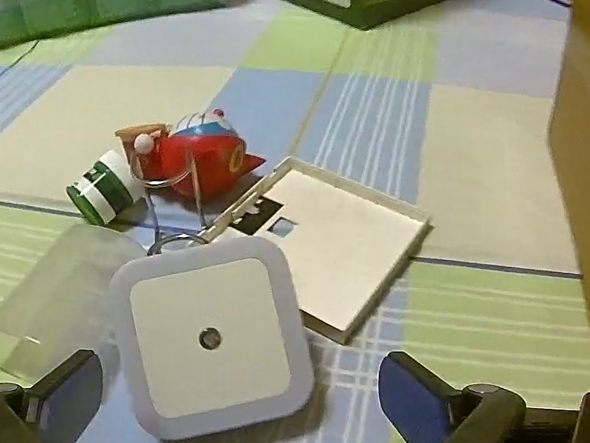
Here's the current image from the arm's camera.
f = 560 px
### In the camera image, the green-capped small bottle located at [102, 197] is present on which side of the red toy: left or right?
Left.

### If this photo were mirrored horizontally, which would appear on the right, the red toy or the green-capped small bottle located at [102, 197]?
The green-capped small bottle.

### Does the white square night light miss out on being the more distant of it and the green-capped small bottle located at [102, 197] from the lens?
Yes.

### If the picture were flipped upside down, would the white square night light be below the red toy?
No.

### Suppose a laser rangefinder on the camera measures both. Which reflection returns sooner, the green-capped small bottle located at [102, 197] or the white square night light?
The white square night light.

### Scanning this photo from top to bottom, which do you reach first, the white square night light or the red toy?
The red toy.

